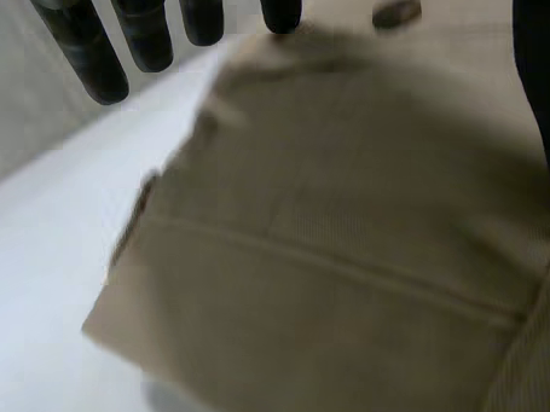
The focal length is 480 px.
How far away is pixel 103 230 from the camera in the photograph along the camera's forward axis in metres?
0.298

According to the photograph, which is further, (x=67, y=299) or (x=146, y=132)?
(x=146, y=132)

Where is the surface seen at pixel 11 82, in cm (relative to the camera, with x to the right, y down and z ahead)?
(-30.7, -14.4, 56.6)

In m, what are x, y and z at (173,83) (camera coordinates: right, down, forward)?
(-0.122, -0.147, 0.578)

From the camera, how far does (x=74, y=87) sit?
23.68 inches

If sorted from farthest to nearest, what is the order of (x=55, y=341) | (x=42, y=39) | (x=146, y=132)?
(x=42, y=39) → (x=146, y=132) → (x=55, y=341)

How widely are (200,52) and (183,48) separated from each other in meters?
0.024

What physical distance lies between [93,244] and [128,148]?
158 mm

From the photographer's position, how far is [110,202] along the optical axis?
33.2 centimetres

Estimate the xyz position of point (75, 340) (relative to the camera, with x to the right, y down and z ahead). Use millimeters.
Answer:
(-90, 60, 216)

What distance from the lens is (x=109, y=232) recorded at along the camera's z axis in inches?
11.50

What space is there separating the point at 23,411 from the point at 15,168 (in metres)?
0.468

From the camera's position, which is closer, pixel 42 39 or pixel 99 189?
pixel 99 189

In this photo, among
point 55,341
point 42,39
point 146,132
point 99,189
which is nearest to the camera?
point 55,341

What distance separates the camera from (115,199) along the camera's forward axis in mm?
331

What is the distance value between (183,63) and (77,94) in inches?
5.66

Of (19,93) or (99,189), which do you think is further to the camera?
(19,93)

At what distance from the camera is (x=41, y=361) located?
0.214 meters

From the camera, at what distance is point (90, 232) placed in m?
0.306

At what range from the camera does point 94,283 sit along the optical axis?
9.79 inches

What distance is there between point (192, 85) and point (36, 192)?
0.624 feet

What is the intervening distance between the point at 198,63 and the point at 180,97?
13.6 centimetres

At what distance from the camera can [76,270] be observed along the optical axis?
27.1 cm
